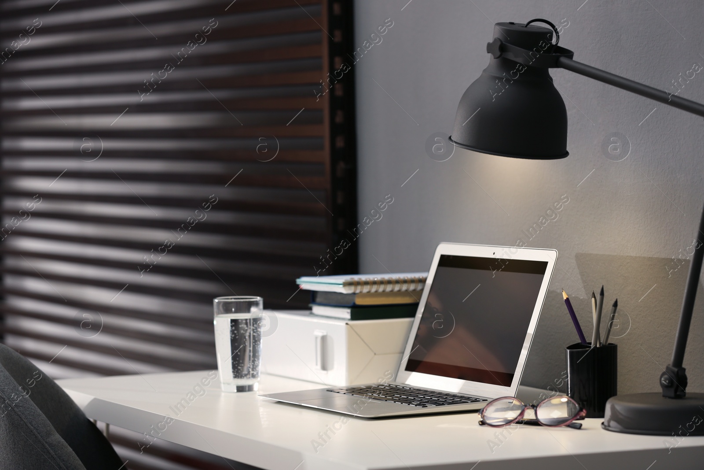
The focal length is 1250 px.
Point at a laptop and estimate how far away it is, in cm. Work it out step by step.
Pixel: (455, 336)
Edge pixels: (351, 414), (556, 253)
Size in the image = √((556 - 351)² + (414 - 253)²) = 261 px
Real size ≈ 36.4 cm
Depth = focal length × real size / size in the image = 1250 × 36.4 / 261 = 174.3 cm
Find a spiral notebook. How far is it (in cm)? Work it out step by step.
Pixel: (363, 283)
Edge pixels: (298, 285), (424, 282)
Size in the image = √((424 - 298)² + (285 - 282)²) = 126 px
Real size ≈ 18.8 cm
Depth = focal length × real size / size in the image = 1250 × 18.8 / 126 = 186.5 cm
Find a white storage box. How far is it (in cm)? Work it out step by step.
Pixel: (333, 348)
Edge pixels: (262, 345), (402, 349)
Size in the image = √((402 - 262)² + (349 - 345)²) = 140 px
Real size ≈ 20.7 cm
Depth = focal length × real size / size in the image = 1250 × 20.7 / 140 = 184.8 cm
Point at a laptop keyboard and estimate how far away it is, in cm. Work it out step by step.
Pixel: (407, 394)
Edge pixels: (328, 389), (485, 400)
Size in the image = √((485 - 328)² + (400 - 389)²) = 157 px
Real size ≈ 21.5 cm
Depth = focal length × real size / size in the image = 1250 × 21.5 / 157 = 171.2 cm
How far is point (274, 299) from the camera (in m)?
2.279
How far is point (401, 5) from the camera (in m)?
2.092
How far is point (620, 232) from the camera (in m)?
1.724
